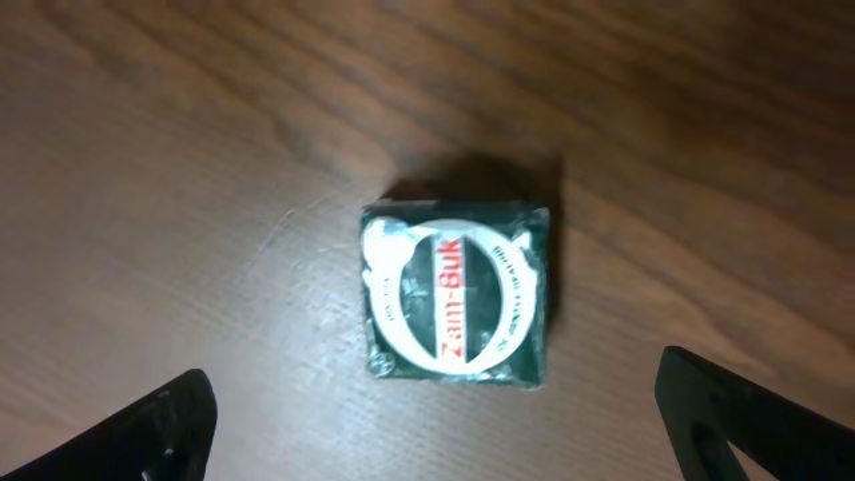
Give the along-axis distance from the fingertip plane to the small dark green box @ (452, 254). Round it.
approximately 2 inches
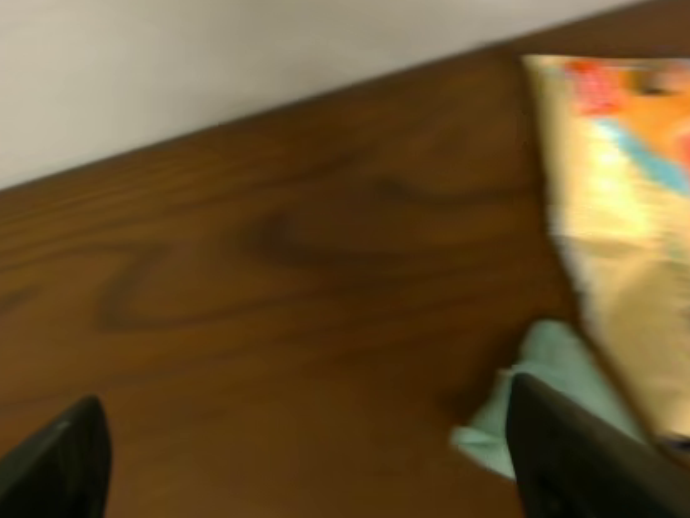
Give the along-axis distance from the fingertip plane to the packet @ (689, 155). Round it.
approximately 8 inches
